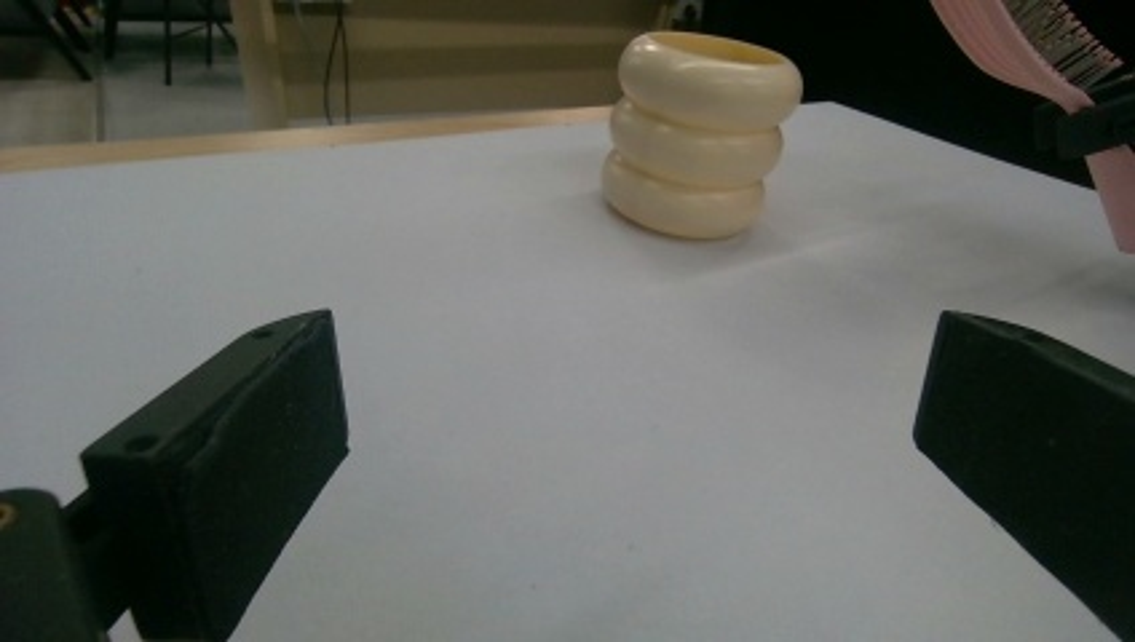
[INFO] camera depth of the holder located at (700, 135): 31 cm
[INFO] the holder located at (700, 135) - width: 10 cm
